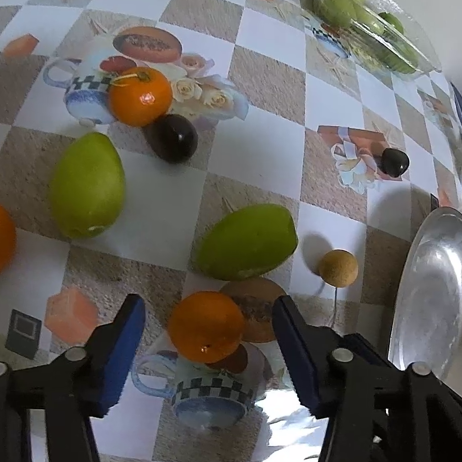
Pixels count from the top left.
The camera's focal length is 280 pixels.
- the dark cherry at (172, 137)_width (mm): 26
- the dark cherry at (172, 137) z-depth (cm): 14.5
